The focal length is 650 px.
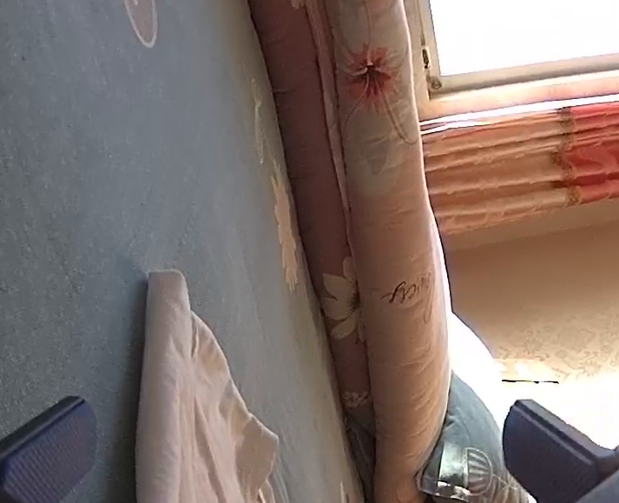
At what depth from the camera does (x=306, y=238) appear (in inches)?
37.62

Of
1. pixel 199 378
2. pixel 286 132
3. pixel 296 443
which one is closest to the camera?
pixel 199 378

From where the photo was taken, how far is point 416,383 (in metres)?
1.046

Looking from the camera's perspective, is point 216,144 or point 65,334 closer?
point 65,334

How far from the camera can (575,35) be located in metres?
2.451

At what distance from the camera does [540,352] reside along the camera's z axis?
82.56 inches

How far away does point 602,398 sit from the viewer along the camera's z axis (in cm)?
183.5

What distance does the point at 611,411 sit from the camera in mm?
1776

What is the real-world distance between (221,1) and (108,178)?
383mm

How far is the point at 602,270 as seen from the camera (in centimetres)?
242.3

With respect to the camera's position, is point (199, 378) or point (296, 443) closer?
point (199, 378)

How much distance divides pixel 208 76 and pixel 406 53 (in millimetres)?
452

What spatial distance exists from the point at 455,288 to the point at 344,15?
6.146 ft

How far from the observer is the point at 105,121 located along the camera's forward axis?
0.260 meters

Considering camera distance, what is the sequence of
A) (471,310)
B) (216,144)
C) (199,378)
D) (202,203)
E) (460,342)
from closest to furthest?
1. (199,378)
2. (202,203)
3. (216,144)
4. (460,342)
5. (471,310)

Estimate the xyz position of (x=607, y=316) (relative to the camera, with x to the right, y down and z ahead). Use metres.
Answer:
(1.083, 0.236, 2.174)

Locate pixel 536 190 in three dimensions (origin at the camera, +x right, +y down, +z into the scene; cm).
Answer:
(90.7, -24.3, 248.0)

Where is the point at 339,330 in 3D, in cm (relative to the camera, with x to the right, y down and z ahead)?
(4.7, 12.7, 103.6)

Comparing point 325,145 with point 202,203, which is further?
point 325,145

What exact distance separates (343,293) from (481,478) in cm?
48.7

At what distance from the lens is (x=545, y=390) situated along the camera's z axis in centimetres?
183.6

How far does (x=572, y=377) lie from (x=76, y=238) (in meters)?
2.006

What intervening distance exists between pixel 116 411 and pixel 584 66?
8.936 ft
